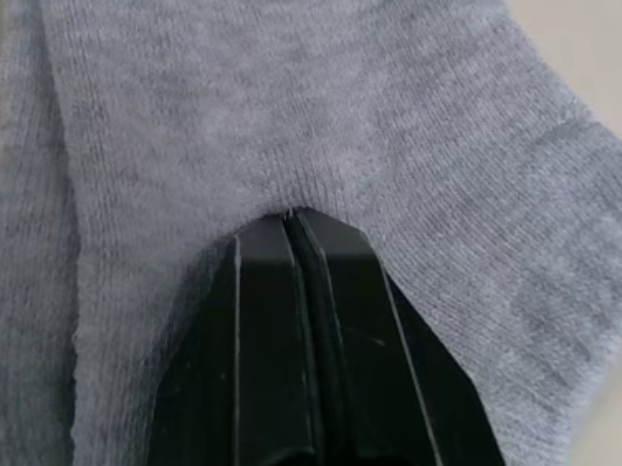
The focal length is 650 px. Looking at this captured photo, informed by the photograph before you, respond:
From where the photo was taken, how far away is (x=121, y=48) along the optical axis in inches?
3.42

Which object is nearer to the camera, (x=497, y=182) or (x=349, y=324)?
(x=349, y=324)

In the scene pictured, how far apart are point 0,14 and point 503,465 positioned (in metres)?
0.093

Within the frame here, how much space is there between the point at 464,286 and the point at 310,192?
0.084 feet

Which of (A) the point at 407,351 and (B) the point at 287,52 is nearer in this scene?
(A) the point at 407,351

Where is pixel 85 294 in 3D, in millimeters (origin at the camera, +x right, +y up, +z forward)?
(-28, -8, 77)

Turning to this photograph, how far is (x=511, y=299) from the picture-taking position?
0.310 ft

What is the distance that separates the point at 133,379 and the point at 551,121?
7.3cm

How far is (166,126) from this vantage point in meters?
0.087

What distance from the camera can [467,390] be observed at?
2.56 inches

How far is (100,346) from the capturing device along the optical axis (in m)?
0.075

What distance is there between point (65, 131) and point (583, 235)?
7.5 centimetres

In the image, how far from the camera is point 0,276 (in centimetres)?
7.7

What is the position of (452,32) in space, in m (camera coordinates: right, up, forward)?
(0.023, 0.032, 0.103)

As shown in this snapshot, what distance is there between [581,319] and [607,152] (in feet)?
0.089

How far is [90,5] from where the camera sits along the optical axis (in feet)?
0.285

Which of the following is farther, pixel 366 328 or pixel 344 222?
pixel 344 222

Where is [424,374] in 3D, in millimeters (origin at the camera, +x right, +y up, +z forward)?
(11, -14, 65)

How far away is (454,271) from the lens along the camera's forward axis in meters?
0.095

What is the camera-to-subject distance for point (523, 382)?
0.090 meters

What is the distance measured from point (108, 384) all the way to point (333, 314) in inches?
1.09
